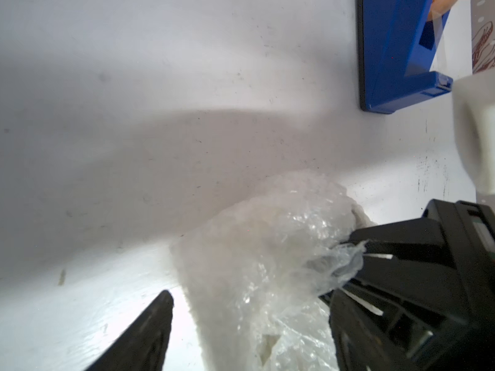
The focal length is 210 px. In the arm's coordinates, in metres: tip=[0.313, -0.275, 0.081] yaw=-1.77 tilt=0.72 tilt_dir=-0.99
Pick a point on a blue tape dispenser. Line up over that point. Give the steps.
Blue tape dispenser: at (397, 60)
Going straight down, the gripper lands at: (203, 257)
Offset right in the picture ≈ 0.181 m
Offset up in the picture ≈ 0.163 m
Picture right, in the arm's axes = (cos(yaw), sin(yaw)) = (cos(-1.77), sin(-1.77)) = (-0.198, -0.980)
Picture up, in the arm's axes = (-sin(yaw), cos(yaw)) = (0.980, -0.198)
Move = offset right × picture right + offset up × picture up = 0.181 × (-0.198, -0.980) + 0.163 × (0.980, -0.198) = (0.124, -0.210) m
Goal = tip + move = (0.313, -0.275) + (0.124, -0.210) = (0.437, -0.485) m
Distance to move = √(0.124² + (-0.210)²) = 0.244 m
Lined up before the move (within 0.02 m)? 0.244 ≥ 0.02, so no
